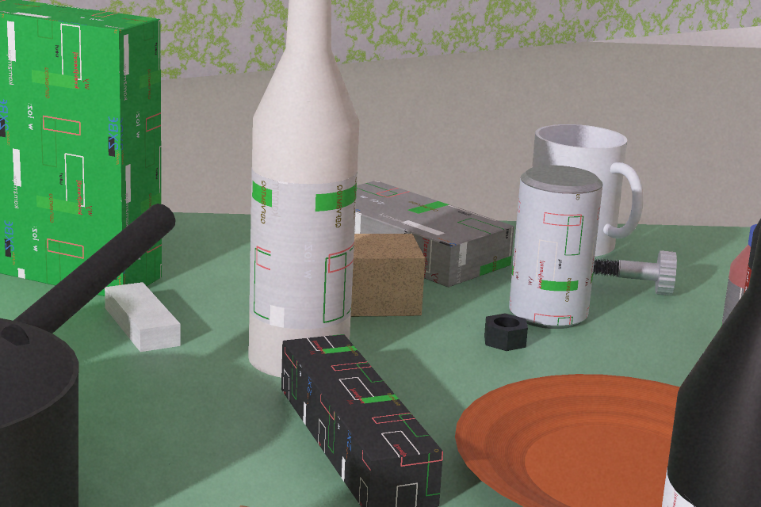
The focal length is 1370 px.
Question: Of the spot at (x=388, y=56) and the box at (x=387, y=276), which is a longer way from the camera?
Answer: The spot at (x=388, y=56)

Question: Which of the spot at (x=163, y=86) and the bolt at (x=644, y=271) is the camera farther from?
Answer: The spot at (x=163, y=86)

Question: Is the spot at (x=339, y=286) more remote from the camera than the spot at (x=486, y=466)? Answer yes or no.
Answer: Yes

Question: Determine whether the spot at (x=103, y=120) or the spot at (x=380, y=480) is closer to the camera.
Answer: The spot at (x=380, y=480)

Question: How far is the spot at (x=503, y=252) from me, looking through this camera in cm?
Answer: 123.6 cm

